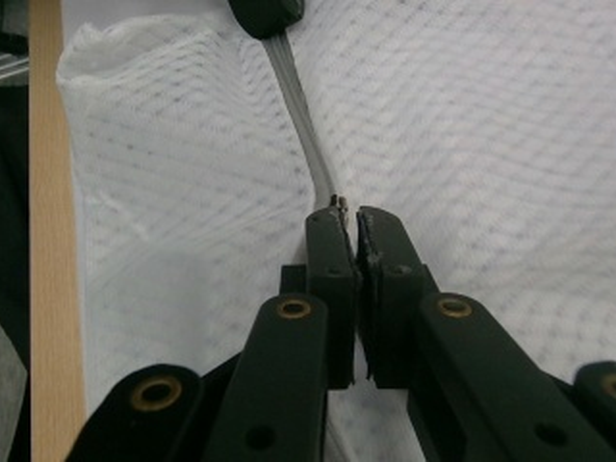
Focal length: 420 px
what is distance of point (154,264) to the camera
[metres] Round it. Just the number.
0.13
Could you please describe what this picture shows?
A black two-fingered gripper is positioned over a thin grey strip that runs across white, dotted-textured fabric, with a dark rounded object at the top and a wooden edge on the left.
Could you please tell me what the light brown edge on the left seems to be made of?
Wood, or a wood-look material.
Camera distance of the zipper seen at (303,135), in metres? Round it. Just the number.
0.14
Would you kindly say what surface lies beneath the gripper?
White fabric with a dotted texture.
